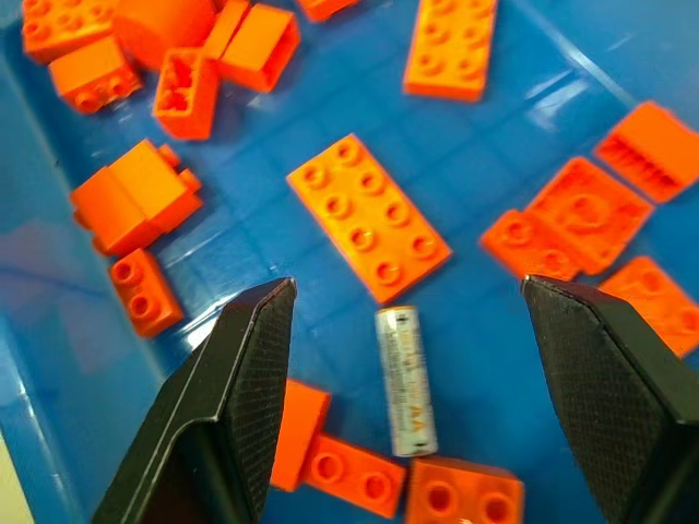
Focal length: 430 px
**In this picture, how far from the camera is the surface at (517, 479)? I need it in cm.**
Approximately 11.9 cm.

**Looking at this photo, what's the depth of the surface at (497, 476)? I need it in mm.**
Looks like 119 mm.

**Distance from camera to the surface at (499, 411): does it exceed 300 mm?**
no

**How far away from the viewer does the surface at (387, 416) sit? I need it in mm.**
136 mm.

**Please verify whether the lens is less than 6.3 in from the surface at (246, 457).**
yes

